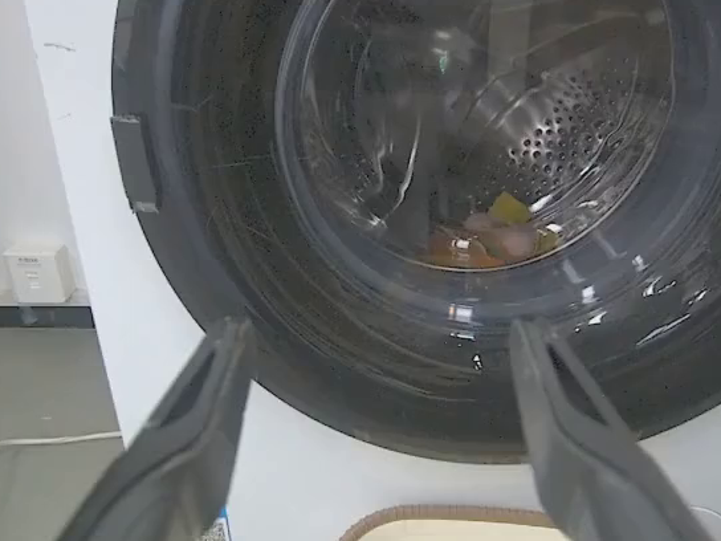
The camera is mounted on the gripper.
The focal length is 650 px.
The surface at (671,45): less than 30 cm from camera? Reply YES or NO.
NO.
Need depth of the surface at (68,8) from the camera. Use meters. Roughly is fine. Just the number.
0.42
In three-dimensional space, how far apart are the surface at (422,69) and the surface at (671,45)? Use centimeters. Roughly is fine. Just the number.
16
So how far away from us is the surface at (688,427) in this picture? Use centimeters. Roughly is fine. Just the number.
53
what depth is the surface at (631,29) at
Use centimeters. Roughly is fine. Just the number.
41
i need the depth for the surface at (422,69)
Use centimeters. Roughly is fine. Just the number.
45
